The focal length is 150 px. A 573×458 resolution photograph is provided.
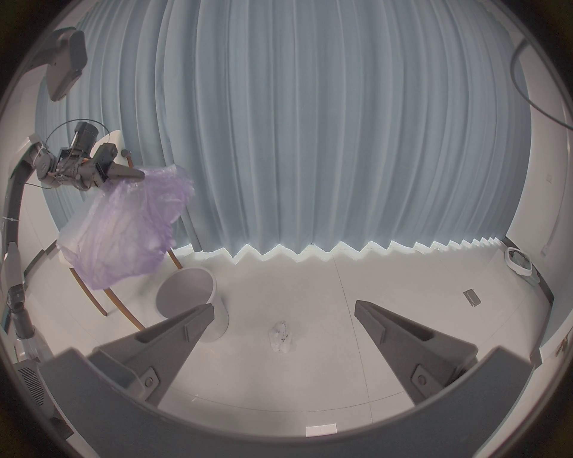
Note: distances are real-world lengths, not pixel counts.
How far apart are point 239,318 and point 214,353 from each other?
0.581 feet

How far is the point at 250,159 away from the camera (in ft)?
1.98

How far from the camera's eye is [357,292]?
64.0 centimetres

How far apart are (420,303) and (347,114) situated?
0.88 meters

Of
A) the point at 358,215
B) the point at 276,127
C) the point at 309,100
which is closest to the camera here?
the point at 309,100

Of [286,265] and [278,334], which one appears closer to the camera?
[278,334]

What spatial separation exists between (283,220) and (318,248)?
0.890 feet

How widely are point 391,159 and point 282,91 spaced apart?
1.769ft

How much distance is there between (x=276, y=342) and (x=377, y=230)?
2.495ft

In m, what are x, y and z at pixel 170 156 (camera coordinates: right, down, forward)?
(-0.546, -0.343, 0.585)

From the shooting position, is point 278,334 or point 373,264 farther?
point 373,264

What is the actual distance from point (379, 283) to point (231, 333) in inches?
27.78

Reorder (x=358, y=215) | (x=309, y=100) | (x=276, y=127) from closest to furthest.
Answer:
(x=309, y=100)
(x=276, y=127)
(x=358, y=215)

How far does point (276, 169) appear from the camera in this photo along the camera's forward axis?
70.3 cm

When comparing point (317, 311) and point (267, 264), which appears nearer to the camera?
point (317, 311)

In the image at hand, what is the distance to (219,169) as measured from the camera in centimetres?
64.1

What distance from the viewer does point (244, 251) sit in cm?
92.4

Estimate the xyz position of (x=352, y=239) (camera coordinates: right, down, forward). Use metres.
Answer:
(0.384, 0.060, 0.848)

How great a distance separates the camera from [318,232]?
85.0 centimetres

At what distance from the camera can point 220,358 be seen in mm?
435

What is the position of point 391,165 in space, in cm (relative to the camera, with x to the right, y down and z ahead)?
(47.5, -28.7, 58.2)

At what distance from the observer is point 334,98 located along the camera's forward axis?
0.47 metres

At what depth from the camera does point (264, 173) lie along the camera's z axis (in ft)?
2.20
